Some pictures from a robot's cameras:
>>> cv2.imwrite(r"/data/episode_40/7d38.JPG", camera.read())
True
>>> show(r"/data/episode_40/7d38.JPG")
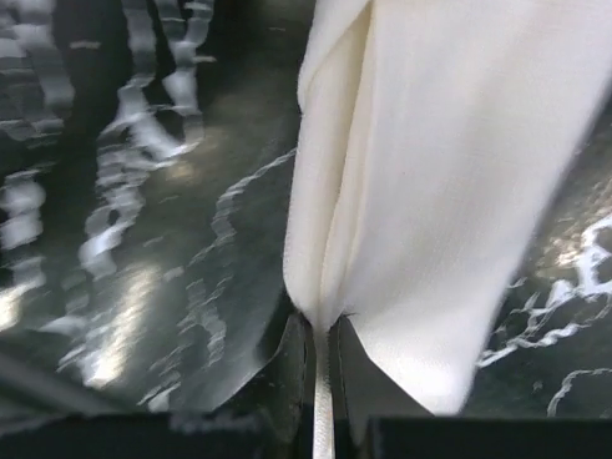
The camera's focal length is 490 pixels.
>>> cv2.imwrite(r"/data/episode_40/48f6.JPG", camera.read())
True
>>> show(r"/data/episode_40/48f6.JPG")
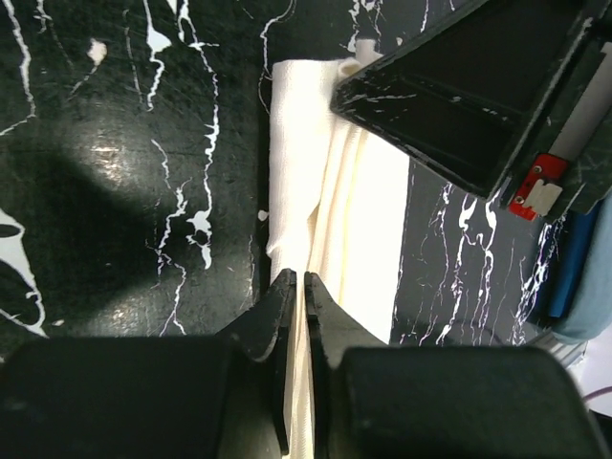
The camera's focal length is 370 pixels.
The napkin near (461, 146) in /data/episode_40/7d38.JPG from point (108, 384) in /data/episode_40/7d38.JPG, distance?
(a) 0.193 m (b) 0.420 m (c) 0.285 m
a
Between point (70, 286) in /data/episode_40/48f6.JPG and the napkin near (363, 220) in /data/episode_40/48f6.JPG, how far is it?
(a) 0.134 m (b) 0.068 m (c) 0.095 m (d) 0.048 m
a
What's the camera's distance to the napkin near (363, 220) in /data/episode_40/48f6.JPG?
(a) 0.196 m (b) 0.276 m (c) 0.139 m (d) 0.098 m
a
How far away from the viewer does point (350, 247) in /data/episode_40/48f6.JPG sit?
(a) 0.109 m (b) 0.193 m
b
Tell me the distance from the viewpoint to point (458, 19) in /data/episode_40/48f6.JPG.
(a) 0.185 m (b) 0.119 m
b
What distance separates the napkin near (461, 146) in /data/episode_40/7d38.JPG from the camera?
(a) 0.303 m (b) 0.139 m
b
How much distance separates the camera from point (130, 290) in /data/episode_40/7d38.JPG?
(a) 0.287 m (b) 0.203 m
b
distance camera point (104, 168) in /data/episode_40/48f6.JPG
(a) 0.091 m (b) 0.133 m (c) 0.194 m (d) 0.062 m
b
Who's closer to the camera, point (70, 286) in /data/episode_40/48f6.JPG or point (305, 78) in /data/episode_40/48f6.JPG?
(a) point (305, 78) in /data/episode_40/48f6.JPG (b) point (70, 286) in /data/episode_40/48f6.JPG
b
